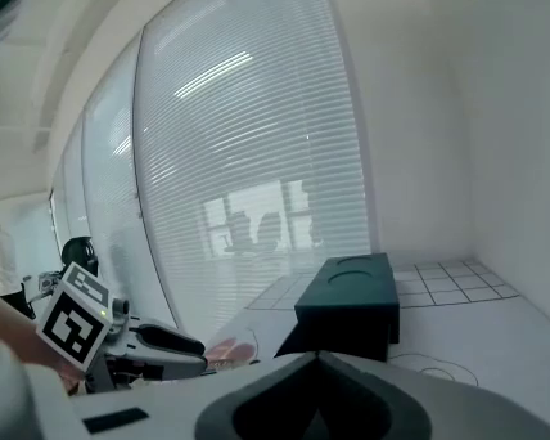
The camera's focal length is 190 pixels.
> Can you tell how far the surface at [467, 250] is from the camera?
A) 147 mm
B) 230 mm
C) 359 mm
C
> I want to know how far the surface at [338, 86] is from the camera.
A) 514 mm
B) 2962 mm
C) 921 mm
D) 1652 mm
A
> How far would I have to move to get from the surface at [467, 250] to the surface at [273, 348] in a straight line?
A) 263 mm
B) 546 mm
B
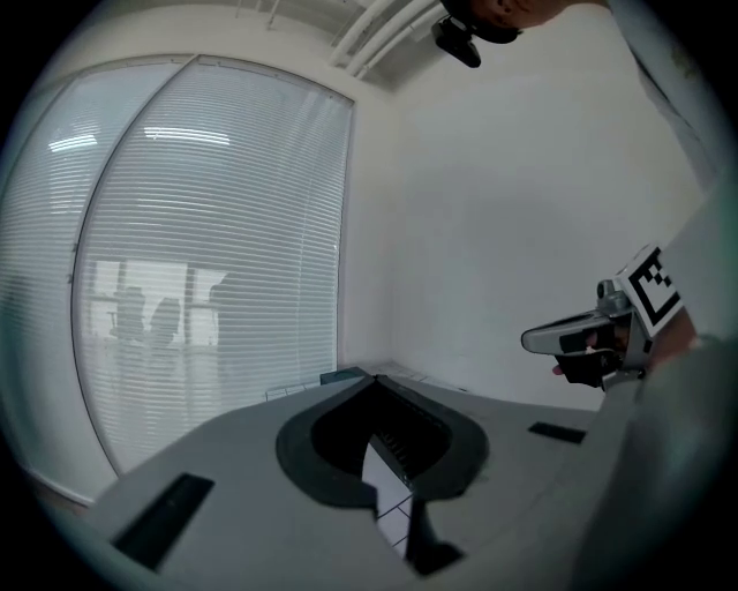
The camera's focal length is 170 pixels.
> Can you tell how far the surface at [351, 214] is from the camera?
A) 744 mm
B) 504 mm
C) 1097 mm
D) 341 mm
A
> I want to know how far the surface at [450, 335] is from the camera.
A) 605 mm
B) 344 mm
A
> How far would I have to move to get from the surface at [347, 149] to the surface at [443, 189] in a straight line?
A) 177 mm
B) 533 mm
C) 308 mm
B
